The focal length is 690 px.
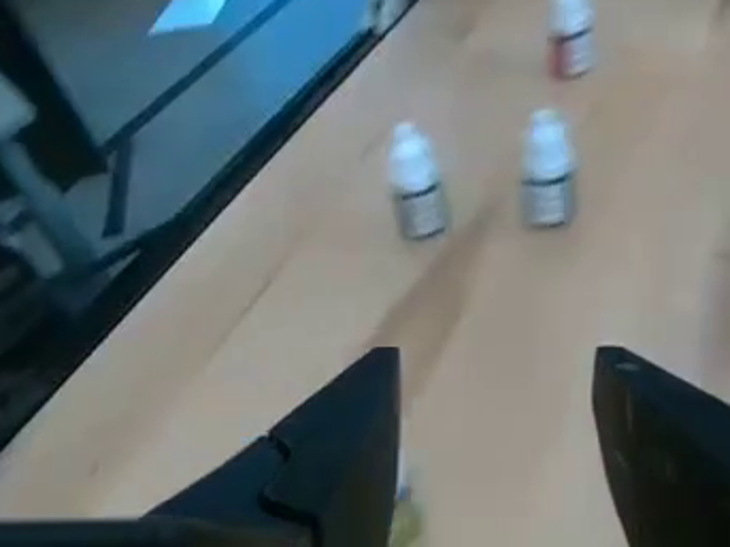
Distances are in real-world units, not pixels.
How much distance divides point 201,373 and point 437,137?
156 millimetres

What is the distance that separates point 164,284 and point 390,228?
0.10 meters

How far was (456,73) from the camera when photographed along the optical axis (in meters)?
0.37

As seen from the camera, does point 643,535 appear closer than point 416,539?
Yes

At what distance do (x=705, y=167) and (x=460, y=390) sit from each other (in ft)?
0.48

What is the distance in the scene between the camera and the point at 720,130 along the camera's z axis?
288mm

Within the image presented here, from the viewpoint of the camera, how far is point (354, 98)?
1.227 ft

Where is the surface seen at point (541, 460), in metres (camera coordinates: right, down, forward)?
(0.053, 0.056, 0.204)

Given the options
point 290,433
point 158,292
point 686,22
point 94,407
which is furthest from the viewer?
point 686,22

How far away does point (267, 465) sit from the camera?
2.74 inches

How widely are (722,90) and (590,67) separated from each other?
66 mm

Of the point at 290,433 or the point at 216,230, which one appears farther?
the point at 216,230

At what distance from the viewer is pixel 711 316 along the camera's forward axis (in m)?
0.22

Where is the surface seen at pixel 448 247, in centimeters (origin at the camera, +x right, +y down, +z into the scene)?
(3.4, -1.0, 27.6)

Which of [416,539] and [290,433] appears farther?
[416,539]

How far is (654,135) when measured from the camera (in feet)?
0.97

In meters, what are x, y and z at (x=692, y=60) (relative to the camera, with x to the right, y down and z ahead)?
(0.166, -0.108, 0.330)

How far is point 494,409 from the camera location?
22.0 centimetres

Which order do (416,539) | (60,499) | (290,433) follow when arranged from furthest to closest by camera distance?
(60,499), (416,539), (290,433)

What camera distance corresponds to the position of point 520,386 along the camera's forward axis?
22.3cm

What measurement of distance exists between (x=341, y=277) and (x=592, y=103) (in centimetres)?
15.2

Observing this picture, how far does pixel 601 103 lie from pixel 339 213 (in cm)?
13.7

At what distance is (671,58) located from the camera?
1.102ft
